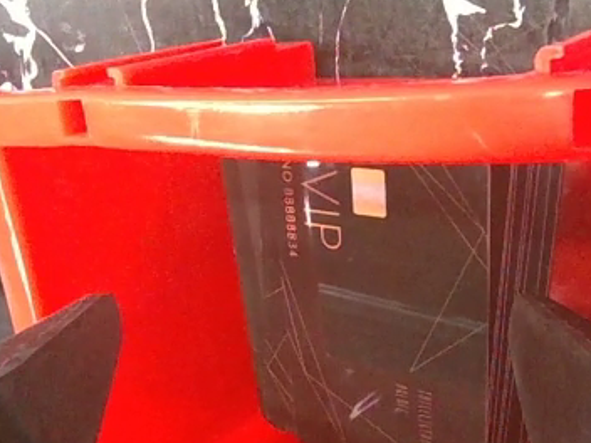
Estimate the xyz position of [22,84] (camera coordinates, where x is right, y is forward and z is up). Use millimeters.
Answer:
(-95, 255, 48)

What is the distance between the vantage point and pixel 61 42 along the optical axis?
0.781ft

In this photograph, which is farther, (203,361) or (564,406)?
(203,361)

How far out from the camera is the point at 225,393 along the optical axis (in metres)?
0.205

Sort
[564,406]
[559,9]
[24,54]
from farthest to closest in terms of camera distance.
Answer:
[24,54] → [559,9] → [564,406]

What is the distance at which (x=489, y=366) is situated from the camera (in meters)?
0.159

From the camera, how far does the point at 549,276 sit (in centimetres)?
16.6

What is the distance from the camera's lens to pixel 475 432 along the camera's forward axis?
0.164 metres

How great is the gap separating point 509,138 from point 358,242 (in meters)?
0.076

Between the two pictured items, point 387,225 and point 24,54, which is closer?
point 387,225

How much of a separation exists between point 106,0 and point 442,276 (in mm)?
137

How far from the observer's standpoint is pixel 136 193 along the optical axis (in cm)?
17.2

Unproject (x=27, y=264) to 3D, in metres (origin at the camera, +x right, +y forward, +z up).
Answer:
(-0.055, 0.153, -0.009)

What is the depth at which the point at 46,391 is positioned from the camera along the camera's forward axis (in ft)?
0.365

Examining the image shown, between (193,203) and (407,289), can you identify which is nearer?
(407,289)

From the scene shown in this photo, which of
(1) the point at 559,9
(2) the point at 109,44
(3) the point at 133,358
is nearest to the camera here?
(1) the point at 559,9

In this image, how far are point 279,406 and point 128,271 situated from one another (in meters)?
0.059

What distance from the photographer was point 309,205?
165 mm

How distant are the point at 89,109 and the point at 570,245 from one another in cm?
10.9

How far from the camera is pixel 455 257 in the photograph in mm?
150

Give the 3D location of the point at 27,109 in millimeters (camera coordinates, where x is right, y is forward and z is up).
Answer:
(-48, 133, 20)

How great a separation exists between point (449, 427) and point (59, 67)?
168mm

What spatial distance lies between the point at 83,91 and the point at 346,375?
9.5cm
